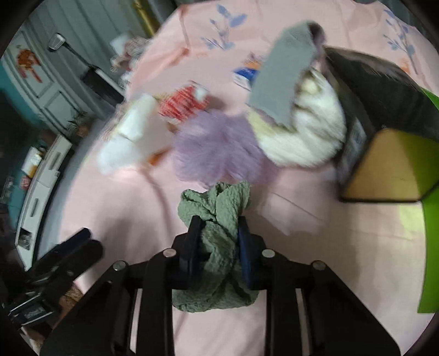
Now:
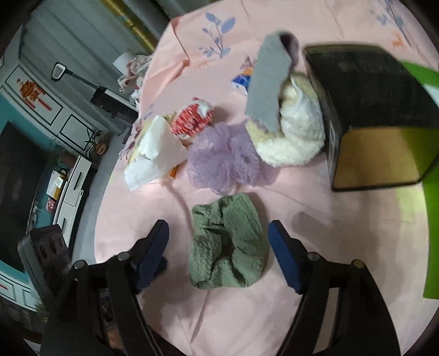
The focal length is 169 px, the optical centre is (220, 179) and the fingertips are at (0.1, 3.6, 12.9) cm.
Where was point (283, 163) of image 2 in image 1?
[289, 161]
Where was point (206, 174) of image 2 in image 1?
[194, 163]
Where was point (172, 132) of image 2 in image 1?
[160, 114]
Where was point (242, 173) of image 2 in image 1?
[240, 166]
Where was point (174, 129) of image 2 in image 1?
[164, 110]
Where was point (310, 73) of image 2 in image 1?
[329, 72]
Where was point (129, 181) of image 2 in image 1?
[102, 163]
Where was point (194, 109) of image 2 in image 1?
[190, 91]
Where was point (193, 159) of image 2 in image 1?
[180, 146]
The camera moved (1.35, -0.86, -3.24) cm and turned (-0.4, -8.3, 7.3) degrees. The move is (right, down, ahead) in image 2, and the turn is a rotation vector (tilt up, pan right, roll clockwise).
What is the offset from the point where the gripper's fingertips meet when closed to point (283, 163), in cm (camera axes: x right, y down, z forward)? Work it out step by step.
In image 1: (289, 161)
Lens distortion: small
Corrected for the turn = (289, 161) rotated by (0.4, 8.3, -7.3) degrees = (316, 148)
Parallax in x = 316 - 283 = 33 px
Pixels from centre = 316 - 220 = 96 px
Depth = (focal length * move right - pixels from centre * move ahead) / parallax = (169 * 1.35 - 96 * (-3.24)) / 33 = (228.15 - (-311.04)) / 33 = 539.19 / 33 = 16.3 cm
Right of the camera: about 6.4 cm
Down from the camera: about -1.6 cm
From the fingertips = (right, down, depth) - fingertips = (6.4, -1.6, 16.3) - (0.1, 3.6, 12.9) = (6.3, -5.2, 3.4) cm
Would closing now pinch that exact spot? no
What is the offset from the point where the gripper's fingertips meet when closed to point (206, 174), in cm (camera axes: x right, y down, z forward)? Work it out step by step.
In image 1: (194, 163)
Lens distortion: small
Corrected for the turn = (194, 163) rotated by (0.4, 8.3, -7.3) degrees = (217, 164)
Parallax in x = 217 - 206 = 11 px
Pixels from centre = 217 - 220 = -3 px
Depth = (focal length * move right - pixels from centre * move ahead) / parallax = (169 * 1.35 - (-3) * (-3.24)) / 11 = (228.15 - 9.72) / 11 = 218.43 / 11 = 19.9 cm
Right of the camera = (x - centre x) * depth / focal length = (206 - 220) * 19.9 / 169 = -1.6 cm
Down from the camera = (y - centre y) * depth / focal length = (174 - 179) * 19.9 / 169 = -0.6 cm
From the fingertips = (right, down, depth) - fingertips = (-1.6, -0.6, 19.9) - (0.1, 3.6, 12.9) = (-1.7, -4.2, 7.0) cm
Would closing now pinch that exact spot? no
